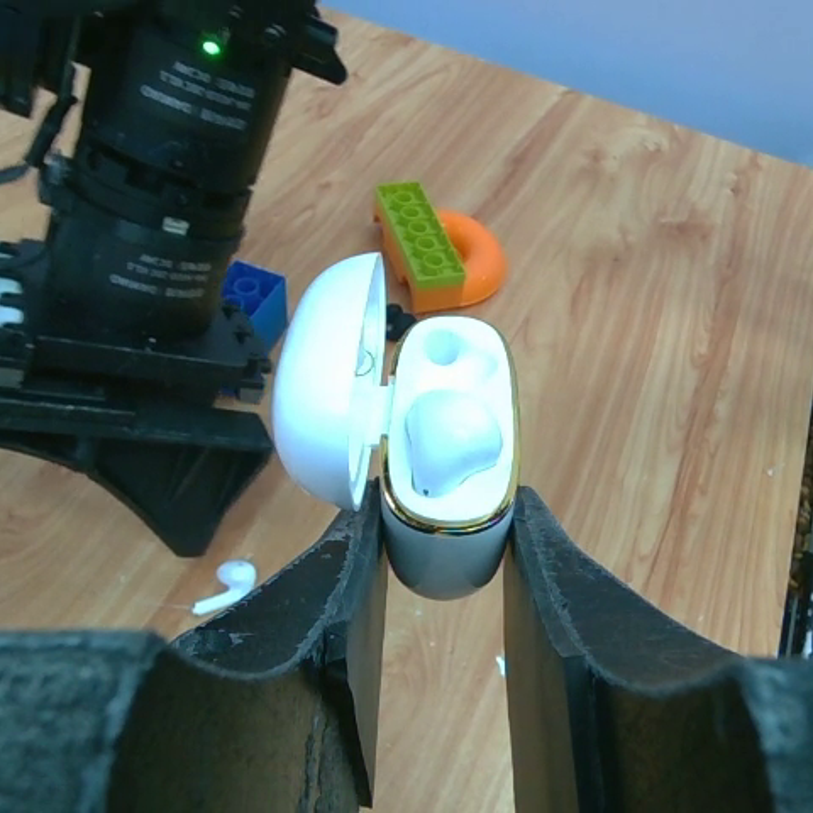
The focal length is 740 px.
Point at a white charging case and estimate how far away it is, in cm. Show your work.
Pixel: (436, 414)
Opposite edges: (284, 349), (514, 498)
Apparent span = √((514 - 284)² + (498 - 349)²) = 274 px
Real span ≈ 4.2 cm
Distance from the camera = focal length · real span / apparent span = 740 · 4.2 / 274 = 11.3 cm
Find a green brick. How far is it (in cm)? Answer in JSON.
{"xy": [436, 266], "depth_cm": 45.1}
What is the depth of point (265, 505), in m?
0.37
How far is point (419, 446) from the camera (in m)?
0.11
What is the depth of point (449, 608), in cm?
34.5
